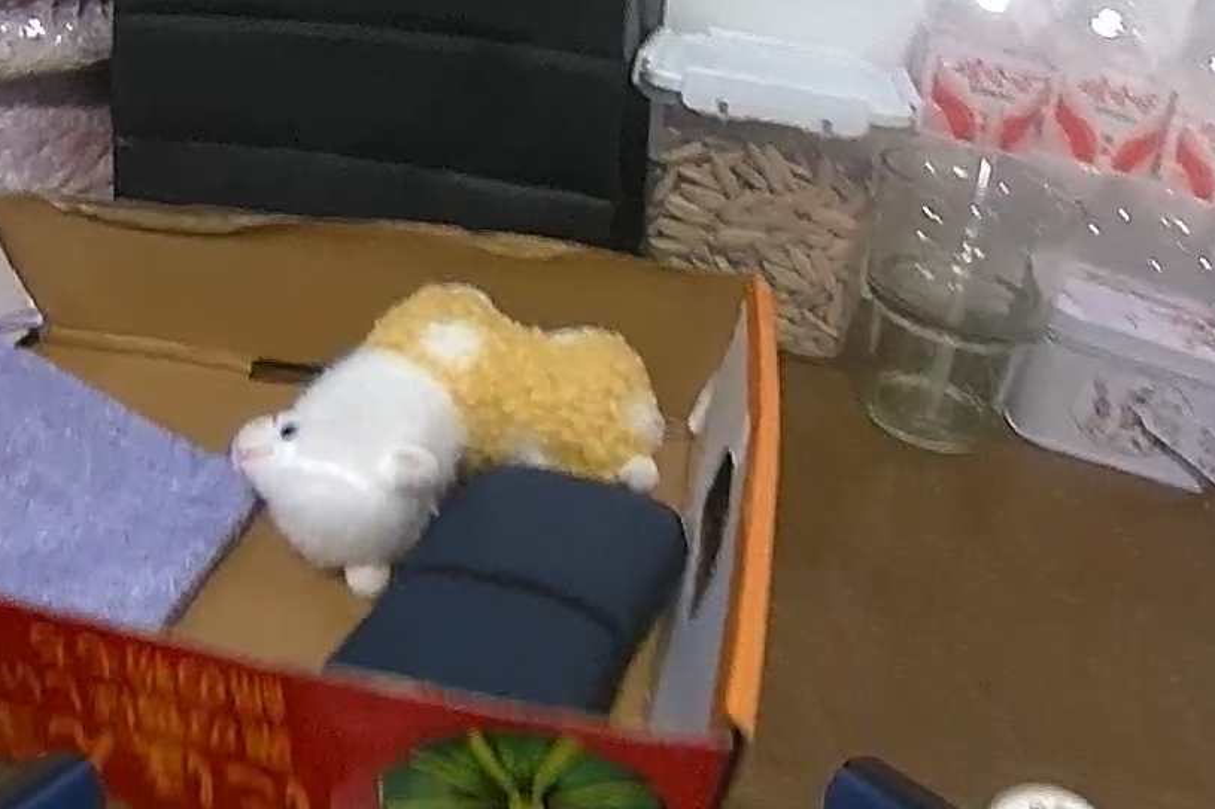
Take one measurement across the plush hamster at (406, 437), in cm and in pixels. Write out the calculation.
True span ~ 13.1 cm
Edges: (258, 493), (634, 352)
Span in pixels = sqrt((634 - 258)**2 + (493 - 352)**2) = 402 px
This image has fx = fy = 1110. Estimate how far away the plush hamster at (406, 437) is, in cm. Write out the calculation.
Depth = focal length * true span / span in pixels = 1110 * 13.1 / 402 = 36.2 cm
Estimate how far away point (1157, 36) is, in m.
0.419
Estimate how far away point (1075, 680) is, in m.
0.317
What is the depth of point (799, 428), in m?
0.437
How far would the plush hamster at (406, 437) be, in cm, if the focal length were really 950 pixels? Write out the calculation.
Depth = focal length * true span / span in pixels = 950 * 13.1 / 402 = 31.0 cm
